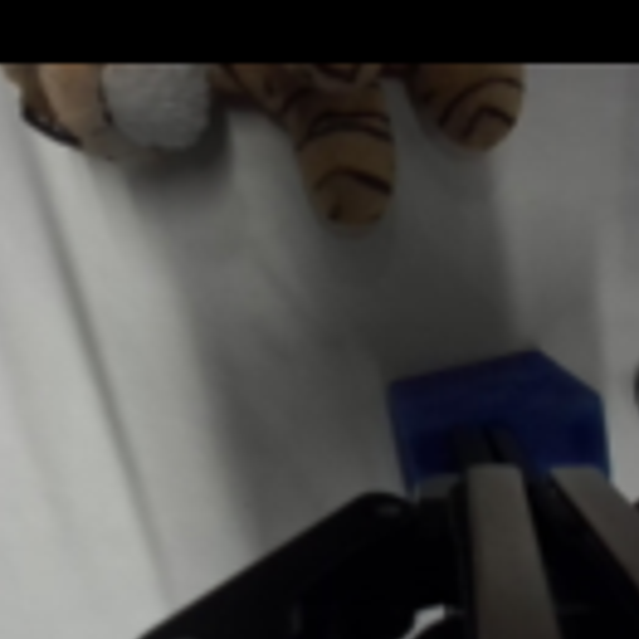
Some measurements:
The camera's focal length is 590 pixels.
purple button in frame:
No
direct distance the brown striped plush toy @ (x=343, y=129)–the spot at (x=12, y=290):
125mm
